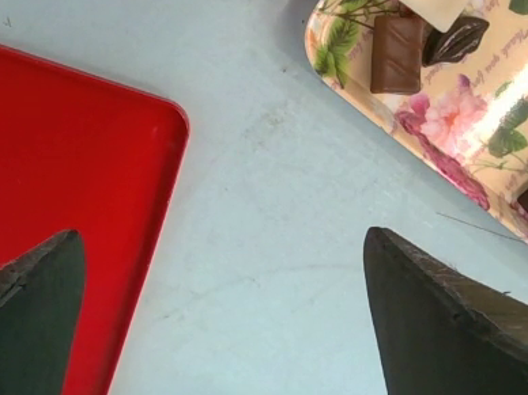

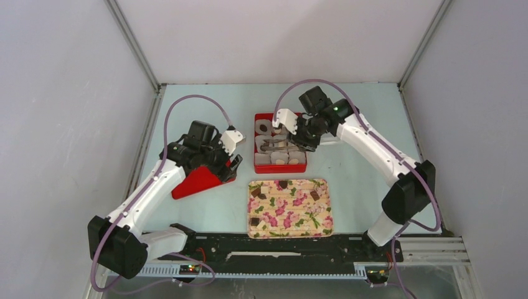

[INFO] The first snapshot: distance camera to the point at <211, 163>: 28.4 centimetres
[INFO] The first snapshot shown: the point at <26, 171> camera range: 27.8 centimetres
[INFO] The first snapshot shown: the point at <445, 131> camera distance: 28.5 centimetres
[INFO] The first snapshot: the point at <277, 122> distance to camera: 28.1 centimetres
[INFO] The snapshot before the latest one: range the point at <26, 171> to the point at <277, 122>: 12.4 centimetres
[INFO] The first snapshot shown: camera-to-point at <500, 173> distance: 29.2 centimetres
